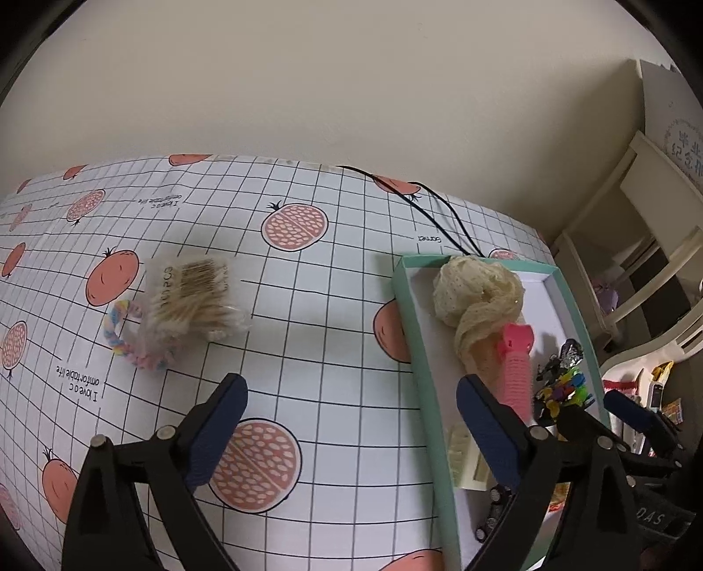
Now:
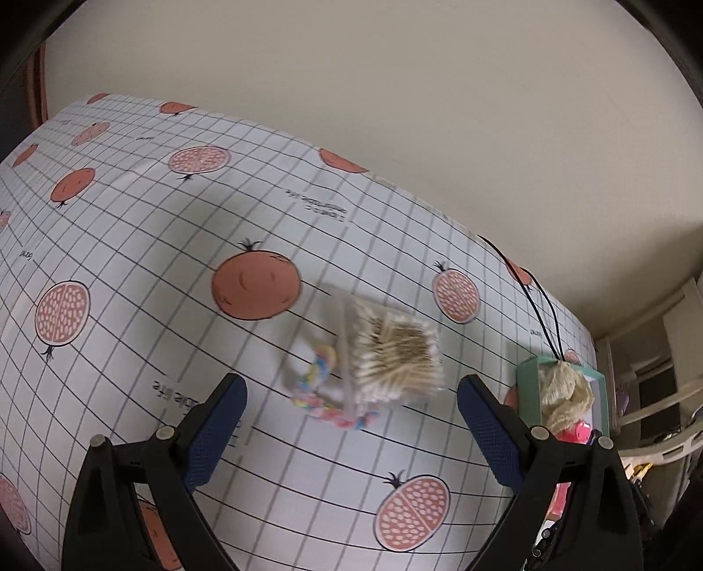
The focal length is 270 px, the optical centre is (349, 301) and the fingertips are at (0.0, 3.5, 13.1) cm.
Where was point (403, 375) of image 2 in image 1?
[189, 309]
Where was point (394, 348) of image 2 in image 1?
[181, 287]
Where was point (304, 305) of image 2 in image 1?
[139, 280]
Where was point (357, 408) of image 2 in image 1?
[154, 347]
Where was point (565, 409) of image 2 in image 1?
[475, 313]
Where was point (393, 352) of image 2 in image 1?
[179, 290]
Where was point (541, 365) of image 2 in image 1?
[424, 268]
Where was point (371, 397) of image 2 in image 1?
[160, 334]
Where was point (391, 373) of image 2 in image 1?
[173, 308]
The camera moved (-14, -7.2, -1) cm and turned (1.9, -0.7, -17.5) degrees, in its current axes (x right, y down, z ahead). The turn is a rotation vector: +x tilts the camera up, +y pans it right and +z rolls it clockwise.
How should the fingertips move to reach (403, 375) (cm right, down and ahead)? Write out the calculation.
Match in image 1: (189, 309)
Lens distortion: too large to triangulate
Estimated depth ≈ 16.9 cm
Right of the camera ≈ 3.5 cm
Down from the camera ≈ 4.8 cm
Offset = (right, down, depth) − fingertips = (3.5, 4.8, 16.9) − (0.0, 3.5, 13.1) = (3.5, 1.3, 3.8) cm
Between the fingers? no
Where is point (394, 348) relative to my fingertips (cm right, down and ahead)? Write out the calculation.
Match in image 1: (181, 287)
Lens distortion: too large to triangulate
Estimated depth ≈ 17.6 cm
Right of the camera ≈ 3.0 cm
Down from the camera ≈ 3.2 cm
Offset = (right, down, depth) − fingertips = (3.0, 3.2, 17.6) − (0.0, 3.5, 13.1) = (3.0, -0.3, 4.5) cm
Between the fingers? no
